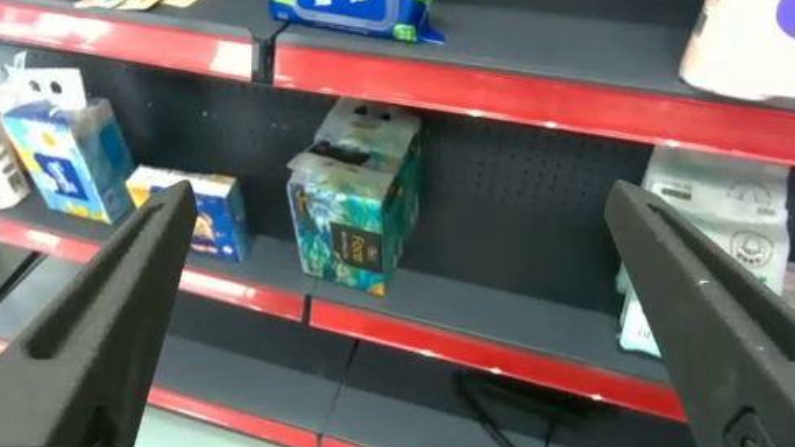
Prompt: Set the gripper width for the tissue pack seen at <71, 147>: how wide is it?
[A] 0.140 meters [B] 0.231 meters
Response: A

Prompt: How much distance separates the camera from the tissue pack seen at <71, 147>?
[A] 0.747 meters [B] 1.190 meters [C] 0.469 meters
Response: A

